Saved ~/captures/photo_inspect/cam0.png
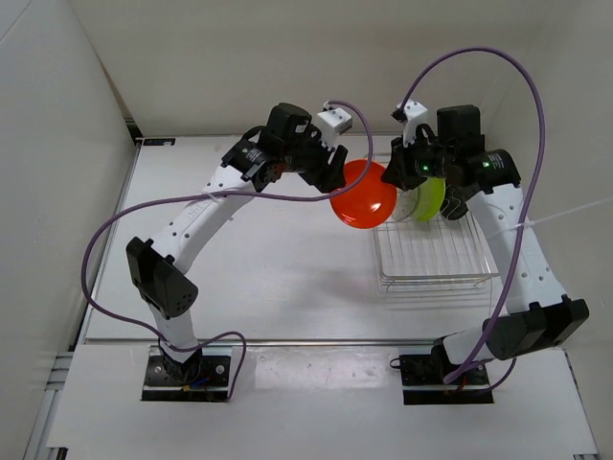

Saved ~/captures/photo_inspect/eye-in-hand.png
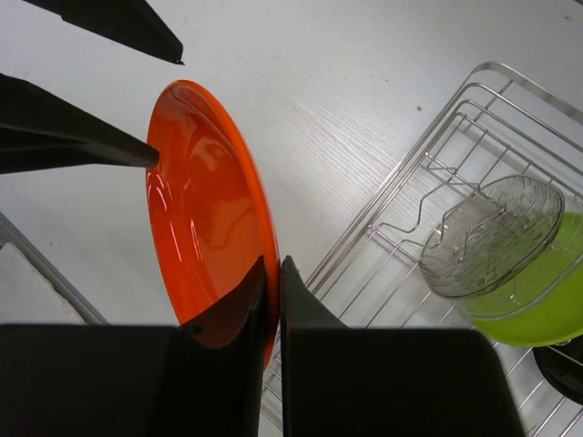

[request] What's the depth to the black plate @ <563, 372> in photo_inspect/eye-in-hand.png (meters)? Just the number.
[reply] 0.335
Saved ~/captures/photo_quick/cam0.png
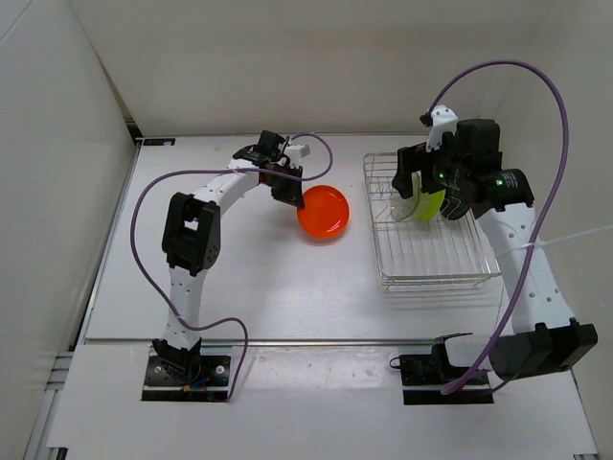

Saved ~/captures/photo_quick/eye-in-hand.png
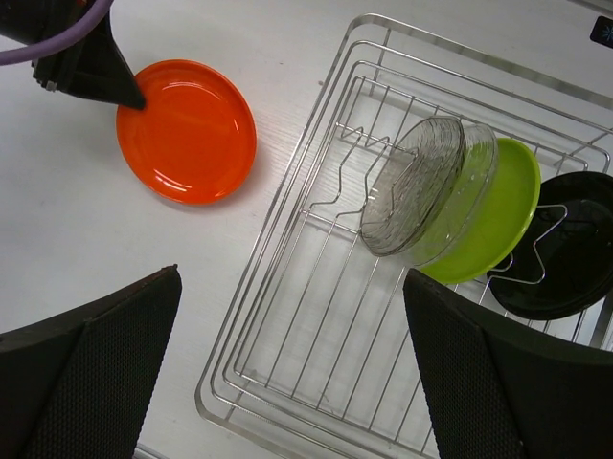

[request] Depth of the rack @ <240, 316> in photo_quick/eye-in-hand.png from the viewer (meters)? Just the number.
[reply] 0.437
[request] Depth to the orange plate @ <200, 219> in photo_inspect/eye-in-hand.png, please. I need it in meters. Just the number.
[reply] 0.211
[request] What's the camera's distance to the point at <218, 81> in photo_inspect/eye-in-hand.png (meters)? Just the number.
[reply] 0.484
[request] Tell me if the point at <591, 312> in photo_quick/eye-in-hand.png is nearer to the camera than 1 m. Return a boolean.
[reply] True
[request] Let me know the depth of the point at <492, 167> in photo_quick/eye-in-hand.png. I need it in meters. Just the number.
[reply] 0.294
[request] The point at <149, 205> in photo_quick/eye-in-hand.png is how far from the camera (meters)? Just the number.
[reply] 0.454
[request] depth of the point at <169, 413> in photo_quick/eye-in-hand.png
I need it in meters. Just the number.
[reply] 0.432
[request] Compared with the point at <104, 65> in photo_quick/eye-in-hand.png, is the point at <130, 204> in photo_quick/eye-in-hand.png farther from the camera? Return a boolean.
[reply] True
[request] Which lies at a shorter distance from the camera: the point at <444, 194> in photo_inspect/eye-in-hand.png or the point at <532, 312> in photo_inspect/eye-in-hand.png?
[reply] point at <532, 312> in photo_inspect/eye-in-hand.png
